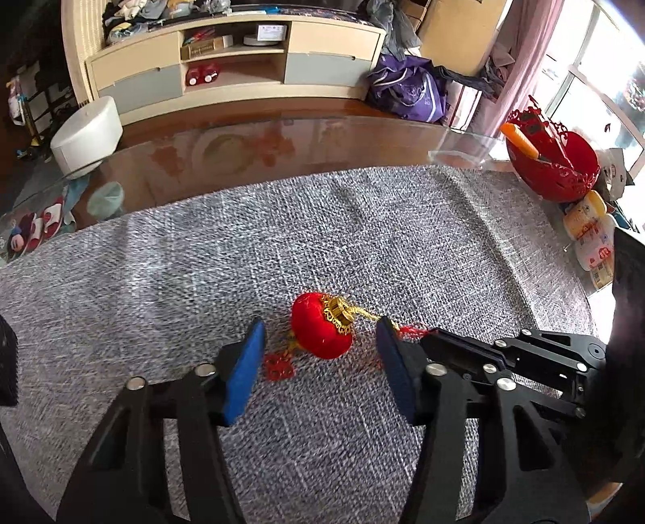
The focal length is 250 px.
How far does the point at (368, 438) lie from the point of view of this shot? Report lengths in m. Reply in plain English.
Maybe 0.111 m.

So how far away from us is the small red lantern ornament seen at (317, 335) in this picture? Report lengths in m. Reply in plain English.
Roughly 0.109 m from the viewpoint.

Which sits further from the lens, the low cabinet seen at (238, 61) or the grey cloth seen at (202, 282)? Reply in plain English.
The low cabinet, it's more distant.

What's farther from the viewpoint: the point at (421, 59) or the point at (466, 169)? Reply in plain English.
The more distant is the point at (421, 59).

